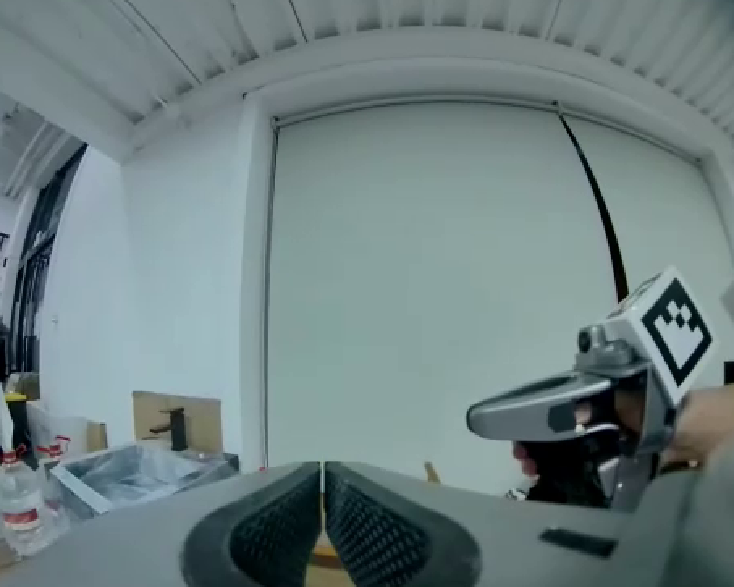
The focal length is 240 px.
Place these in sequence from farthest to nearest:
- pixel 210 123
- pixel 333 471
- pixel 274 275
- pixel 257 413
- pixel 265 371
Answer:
pixel 210 123, pixel 274 275, pixel 265 371, pixel 257 413, pixel 333 471

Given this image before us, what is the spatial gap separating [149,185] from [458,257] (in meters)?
1.857

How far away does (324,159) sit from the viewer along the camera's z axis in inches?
49.31

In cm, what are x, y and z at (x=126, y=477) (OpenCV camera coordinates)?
(-92.1, 70.2, 48.5)

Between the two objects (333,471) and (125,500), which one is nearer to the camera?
(333,471)

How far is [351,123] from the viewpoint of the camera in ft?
4.275

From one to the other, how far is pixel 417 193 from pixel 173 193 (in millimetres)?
1321

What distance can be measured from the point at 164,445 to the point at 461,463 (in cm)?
125.2

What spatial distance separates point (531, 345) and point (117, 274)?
7.277 ft

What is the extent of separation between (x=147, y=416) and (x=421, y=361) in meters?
1.313

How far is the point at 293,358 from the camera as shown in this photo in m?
0.985

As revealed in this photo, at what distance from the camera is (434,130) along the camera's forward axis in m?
1.241

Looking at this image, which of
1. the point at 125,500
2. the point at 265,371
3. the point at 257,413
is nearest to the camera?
the point at 125,500

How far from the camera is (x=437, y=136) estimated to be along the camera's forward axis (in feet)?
4.030

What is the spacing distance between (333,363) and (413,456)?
51.2 cm

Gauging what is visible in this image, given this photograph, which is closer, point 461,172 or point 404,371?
point 404,371

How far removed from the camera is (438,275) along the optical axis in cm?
104.3

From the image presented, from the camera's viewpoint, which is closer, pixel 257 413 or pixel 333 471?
pixel 333 471

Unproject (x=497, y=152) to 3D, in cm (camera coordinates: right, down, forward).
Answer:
(68.6, -73.5, 118.1)

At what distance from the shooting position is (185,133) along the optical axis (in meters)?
1.258

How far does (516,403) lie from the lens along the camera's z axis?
15.3cm

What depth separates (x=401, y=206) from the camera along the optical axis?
1137mm

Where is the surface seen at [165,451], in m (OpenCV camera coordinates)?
(-0.751, 0.590, 0.596)
